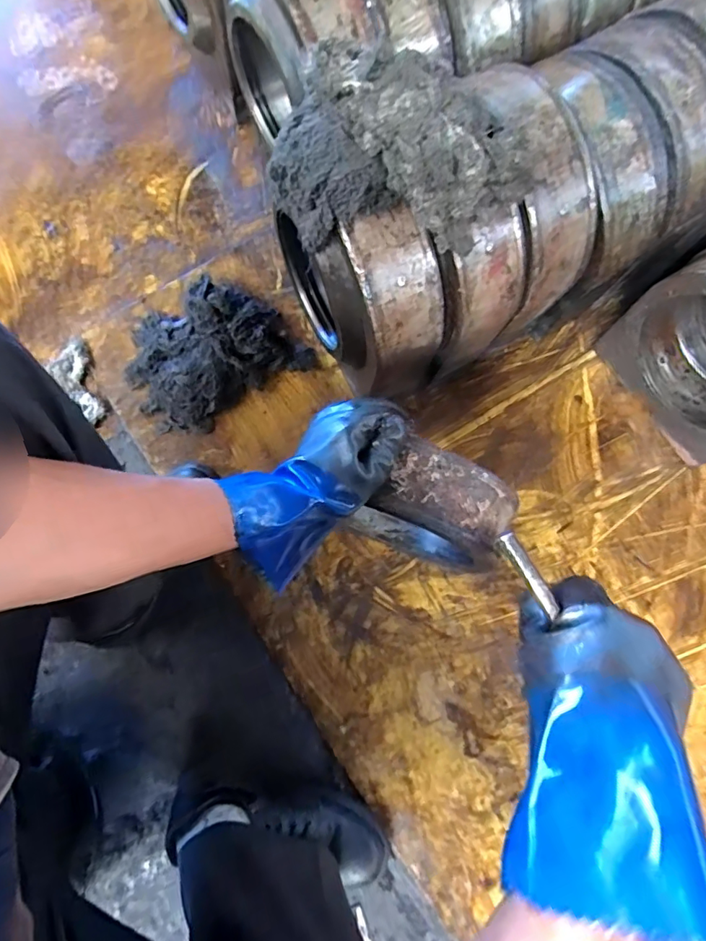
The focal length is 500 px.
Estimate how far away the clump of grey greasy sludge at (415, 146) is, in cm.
46.8
